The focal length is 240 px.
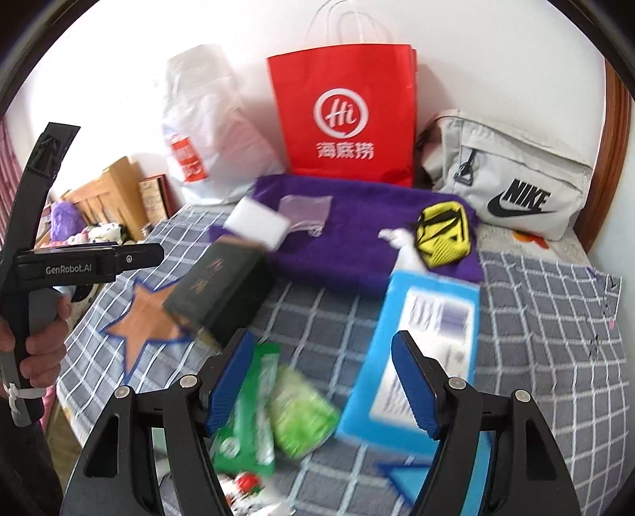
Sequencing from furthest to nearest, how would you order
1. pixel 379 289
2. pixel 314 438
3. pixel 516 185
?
pixel 516 185, pixel 379 289, pixel 314 438

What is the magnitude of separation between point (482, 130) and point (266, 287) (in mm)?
389

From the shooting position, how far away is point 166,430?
0.046m

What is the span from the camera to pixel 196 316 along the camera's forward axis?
20.5 centimetres

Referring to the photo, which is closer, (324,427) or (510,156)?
(324,427)

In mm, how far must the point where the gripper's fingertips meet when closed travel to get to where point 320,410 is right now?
87

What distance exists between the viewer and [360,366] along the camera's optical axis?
0.722 feet

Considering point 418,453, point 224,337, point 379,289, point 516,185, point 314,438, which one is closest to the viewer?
point 418,453

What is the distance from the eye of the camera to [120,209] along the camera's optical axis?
74.4cm

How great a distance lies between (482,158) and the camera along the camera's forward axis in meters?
0.290

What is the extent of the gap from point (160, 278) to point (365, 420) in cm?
36.3

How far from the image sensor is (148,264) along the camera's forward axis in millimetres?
150

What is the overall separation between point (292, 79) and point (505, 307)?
44.6 centimetres

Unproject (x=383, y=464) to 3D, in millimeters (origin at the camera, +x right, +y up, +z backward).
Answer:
(50, -162, -151)

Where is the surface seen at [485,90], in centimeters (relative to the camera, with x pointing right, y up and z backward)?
(30.7, 33.8, -28.7)

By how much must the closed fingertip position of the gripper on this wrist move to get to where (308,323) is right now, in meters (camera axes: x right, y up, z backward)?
(-0.017, -0.021, -0.131)

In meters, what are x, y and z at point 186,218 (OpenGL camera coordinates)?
(-0.286, 0.108, -0.449)

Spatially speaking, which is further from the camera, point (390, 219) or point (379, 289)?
point (390, 219)

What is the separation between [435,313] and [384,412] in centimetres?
9.1

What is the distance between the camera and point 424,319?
0.599 feet

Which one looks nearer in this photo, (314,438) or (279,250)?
(314,438)

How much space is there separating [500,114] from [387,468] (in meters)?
0.573

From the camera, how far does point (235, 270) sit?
0.242m

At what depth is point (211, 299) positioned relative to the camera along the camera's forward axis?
21.7 centimetres

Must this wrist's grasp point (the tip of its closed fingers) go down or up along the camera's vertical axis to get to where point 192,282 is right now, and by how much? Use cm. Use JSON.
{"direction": "up", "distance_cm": 2.3}

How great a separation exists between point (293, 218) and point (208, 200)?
0.222 metres

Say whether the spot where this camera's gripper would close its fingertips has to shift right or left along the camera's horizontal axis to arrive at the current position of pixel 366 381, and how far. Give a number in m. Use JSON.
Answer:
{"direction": "right", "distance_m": 0.030}
